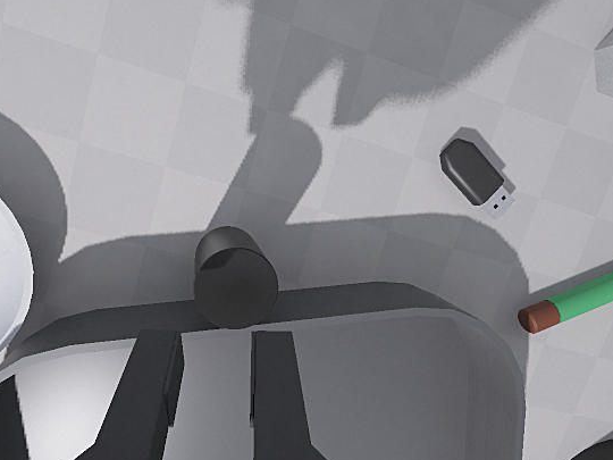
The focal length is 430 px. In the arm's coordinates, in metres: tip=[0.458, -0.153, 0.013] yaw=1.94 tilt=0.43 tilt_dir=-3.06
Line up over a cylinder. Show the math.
Cylinder: at (233, 279)
Where the gripper would land: (214, 313)
Gap right in the picture ≈ 0.007 m
Gap up in the picture ≈ 0.011 m
Picture right, in the arm's axes = (cos(yaw), sin(yaw)) = (cos(1.94), sin(1.94)) = (-0.361, 0.933)
Picture up, in the arm's axes = (-sin(yaw), cos(yaw)) = (-0.933, -0.361)
Move = gap right · picture right + gap up · picture up = 0.007 · (-0.361, 0.933) + 0.011 · (-0.933, -0.361) = (-0.013, 0.003) m
New position = tip + move = (0.458, -0.153) + (-0.013, 0.003) = (0.445, -0.150) m
Distance to move = √((-0.013)² + 0.003²) = 0.013 m
Already lined up (within 0.02 m)? 0.013 < 0.02, so yes
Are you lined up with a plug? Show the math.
Plug: at (476, 177)
Where the gripper would land: (214, 313)
Gap right in the picture ≈ 0.118 m
Gap up in the picture ≈ 0.045 m
Picture right, in the arm's axes = (cos(yaw), sin(yaw)) = (cos(1.94), sin(1.94)) = (-0.361, 0.933)
Picture up, in the arm's axes = (-sin(yaw), cos(yaw)) = (-0.933, -0.361)
Move = gap right · picture right + gap up · picture up = 0.118 · (-0.361, 0.933) + 0.045 · (-0.933, -0.361) = (-0.085, 0.094) m
New position = tip + move = (0.458, -0.153) + (-0.085, 0.094) = (0.373, -0.059) m
Distance to move = √((-0.085)² + 0.094²) = 0.127 m
Lined up (within 0.02 m)? 0.127 ≥ 0.02, so no
